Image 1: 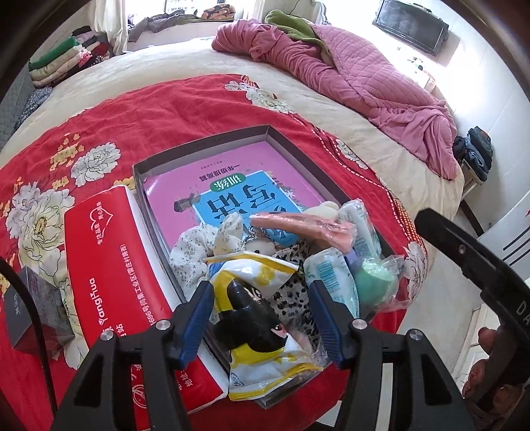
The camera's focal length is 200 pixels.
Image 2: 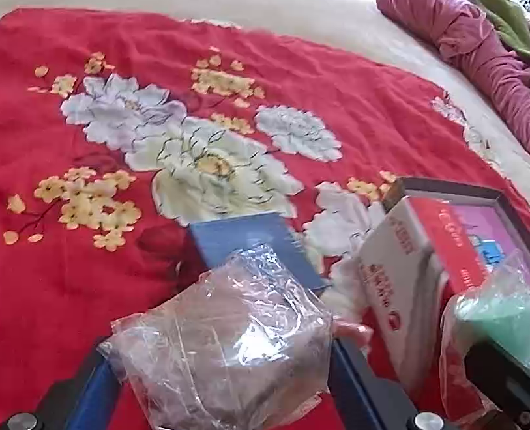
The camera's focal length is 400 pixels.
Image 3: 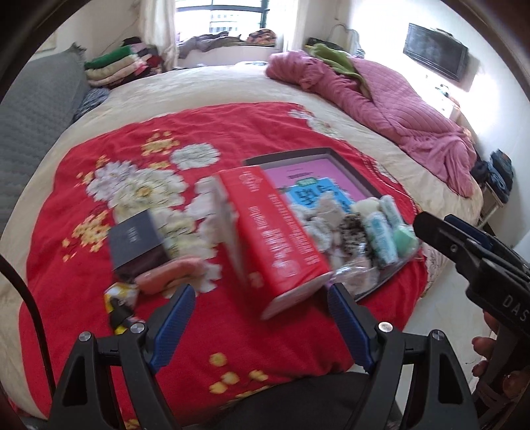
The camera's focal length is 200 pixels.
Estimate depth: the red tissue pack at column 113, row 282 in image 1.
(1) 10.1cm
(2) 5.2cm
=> (1)
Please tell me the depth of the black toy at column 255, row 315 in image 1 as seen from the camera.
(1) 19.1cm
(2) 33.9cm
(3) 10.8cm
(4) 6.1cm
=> (3)
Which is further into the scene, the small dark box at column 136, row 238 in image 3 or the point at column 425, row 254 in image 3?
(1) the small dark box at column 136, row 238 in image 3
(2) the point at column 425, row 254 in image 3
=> (2)
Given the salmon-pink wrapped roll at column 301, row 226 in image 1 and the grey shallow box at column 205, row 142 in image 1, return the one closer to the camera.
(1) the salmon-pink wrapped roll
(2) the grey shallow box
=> (1)
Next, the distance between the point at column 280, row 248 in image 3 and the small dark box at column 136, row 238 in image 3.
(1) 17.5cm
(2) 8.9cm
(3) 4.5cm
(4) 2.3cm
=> (1)
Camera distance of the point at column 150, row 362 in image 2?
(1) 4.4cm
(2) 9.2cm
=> (2)
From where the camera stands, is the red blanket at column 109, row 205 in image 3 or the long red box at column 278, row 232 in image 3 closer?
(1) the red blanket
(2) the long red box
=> (2)
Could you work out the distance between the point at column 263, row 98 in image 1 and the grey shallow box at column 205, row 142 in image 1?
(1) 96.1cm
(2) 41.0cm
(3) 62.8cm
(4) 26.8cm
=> (4)
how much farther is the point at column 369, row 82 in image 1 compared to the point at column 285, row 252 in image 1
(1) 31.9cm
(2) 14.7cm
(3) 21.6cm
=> (1)
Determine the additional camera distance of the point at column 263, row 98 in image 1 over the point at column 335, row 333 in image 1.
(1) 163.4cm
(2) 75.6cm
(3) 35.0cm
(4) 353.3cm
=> (3)
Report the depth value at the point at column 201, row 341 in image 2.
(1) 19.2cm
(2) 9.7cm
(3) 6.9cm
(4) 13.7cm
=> (2)
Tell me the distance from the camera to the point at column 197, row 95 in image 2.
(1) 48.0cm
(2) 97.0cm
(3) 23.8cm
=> (1)
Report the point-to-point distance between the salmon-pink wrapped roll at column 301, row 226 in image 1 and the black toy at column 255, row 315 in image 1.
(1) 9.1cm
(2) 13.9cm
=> (1)
